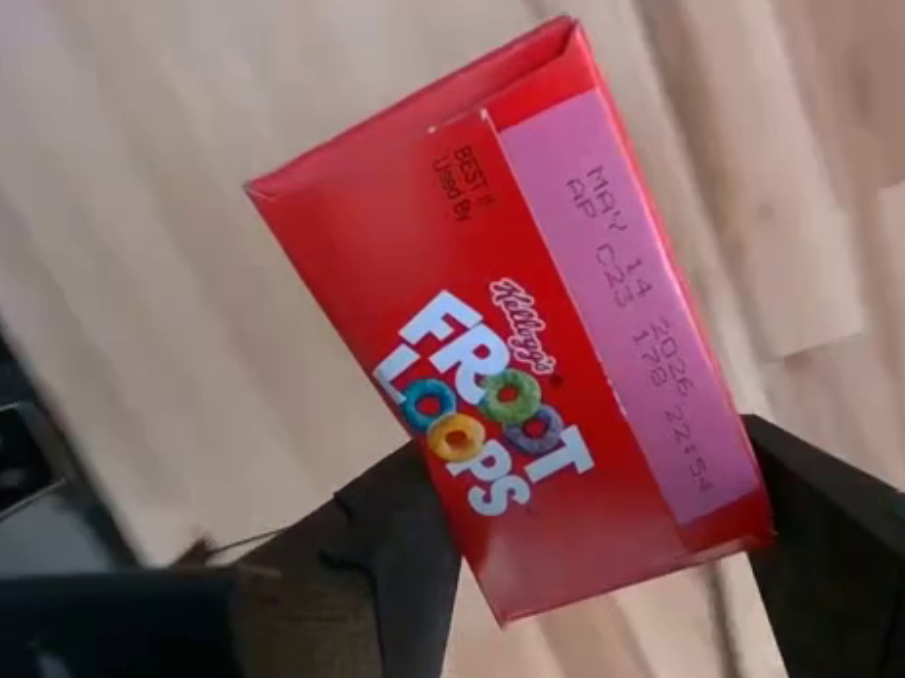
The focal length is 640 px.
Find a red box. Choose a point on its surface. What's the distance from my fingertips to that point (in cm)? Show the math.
Where the fingertips would meet: pixel (607, 445), depth: about 10.9 cm
Red box: pixel (462, 219), depth: about 7.2 cm
Forward = object depth - fingertip depth = 7.2 - 10.9 = -3.7 cm
Right of the fingertips: about -2.0 cm
Down from the fingertips: about -3.2 cm
Total distance = sqrt(forward^2 + right^2 + down^2) = sqrt((-3.7)^2 + (-2.0)^2 + (-3.2)^2) = 5.3 cm
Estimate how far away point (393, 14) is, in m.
0.197
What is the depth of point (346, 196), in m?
0.072
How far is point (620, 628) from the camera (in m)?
0.297
